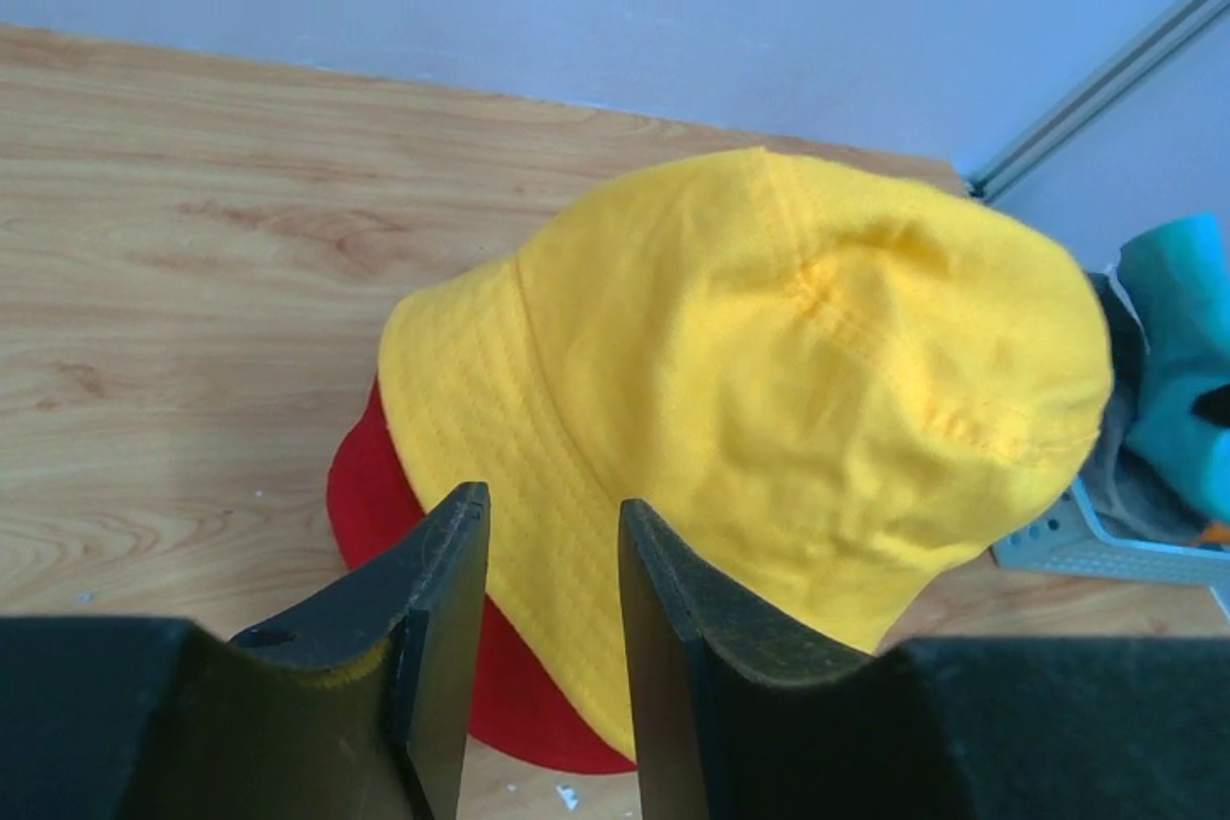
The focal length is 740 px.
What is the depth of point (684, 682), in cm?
7.0
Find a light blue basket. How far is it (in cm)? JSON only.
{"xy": [1063, 545], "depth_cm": 49.6}
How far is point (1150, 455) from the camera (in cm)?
48.7
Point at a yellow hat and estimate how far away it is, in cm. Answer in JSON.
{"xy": [781, 349], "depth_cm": 19.0}
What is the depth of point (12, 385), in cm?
33.8
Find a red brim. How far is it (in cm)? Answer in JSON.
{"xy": [525, 721], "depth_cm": 23.8}
